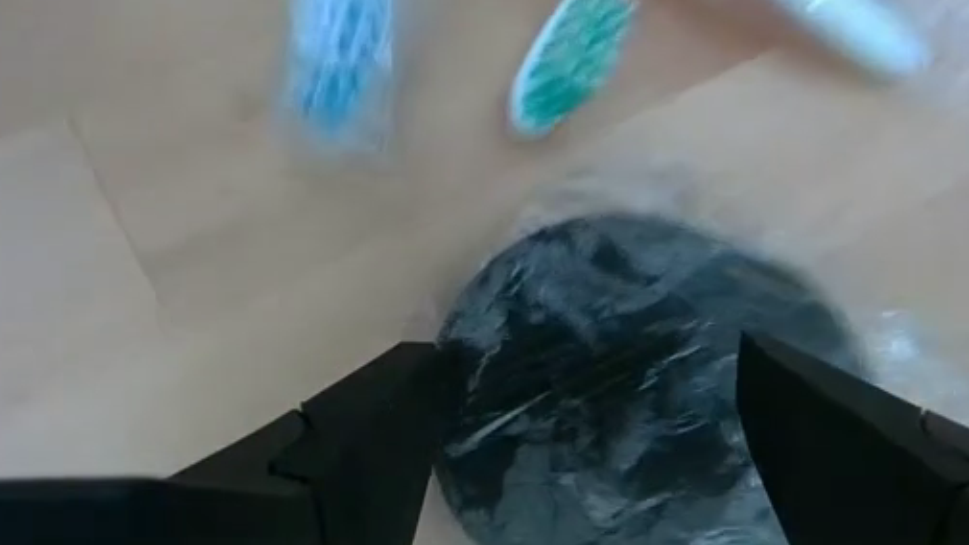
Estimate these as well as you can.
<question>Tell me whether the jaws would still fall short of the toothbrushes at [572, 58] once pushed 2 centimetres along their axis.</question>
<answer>Yes</answer>
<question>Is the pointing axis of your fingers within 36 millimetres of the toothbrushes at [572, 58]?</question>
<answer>No</answer>
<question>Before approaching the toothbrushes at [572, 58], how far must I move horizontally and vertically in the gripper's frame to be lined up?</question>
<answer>Left: 0.2 centimetres and up: 4.8 centimetres</answer>
